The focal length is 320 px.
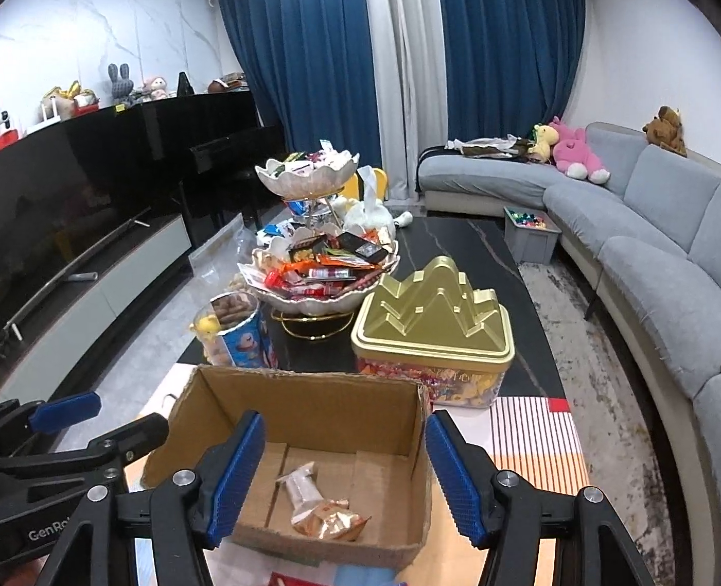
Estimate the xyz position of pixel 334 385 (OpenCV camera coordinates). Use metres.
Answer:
(-0.023, 0.084, 0.279)

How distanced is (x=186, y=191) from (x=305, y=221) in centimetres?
111.3

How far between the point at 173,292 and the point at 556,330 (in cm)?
190.3

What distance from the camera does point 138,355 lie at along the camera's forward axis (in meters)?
1.15

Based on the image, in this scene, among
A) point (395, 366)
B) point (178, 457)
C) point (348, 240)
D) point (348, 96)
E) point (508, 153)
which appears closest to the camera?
point (178, 457)

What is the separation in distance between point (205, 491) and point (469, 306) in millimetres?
338

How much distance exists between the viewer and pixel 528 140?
186.5cm

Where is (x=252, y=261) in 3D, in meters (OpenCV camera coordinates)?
(-0.207, -0.063, 0.586)

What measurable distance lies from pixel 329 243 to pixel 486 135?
2240mm

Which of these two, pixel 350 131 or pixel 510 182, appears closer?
pixel 510 182

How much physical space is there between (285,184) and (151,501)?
1.725 feet

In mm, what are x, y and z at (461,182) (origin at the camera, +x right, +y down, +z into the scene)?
(575, -636, 1668)

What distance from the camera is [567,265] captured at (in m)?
1.49

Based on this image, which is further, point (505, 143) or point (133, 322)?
point (505, 143)

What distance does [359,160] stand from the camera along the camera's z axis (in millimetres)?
2419

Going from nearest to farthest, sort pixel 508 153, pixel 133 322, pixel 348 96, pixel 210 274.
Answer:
pixel 210 274
pixel 133 322
pixel 508 153
pixel 348 96

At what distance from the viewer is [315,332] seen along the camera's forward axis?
1.832 ft

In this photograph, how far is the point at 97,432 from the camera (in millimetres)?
789

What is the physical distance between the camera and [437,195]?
1.77 metres

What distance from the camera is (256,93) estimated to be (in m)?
2.25

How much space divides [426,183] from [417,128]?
820 mm

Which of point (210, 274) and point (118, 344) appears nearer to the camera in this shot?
point (210, 274)

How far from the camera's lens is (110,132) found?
113.6 cm
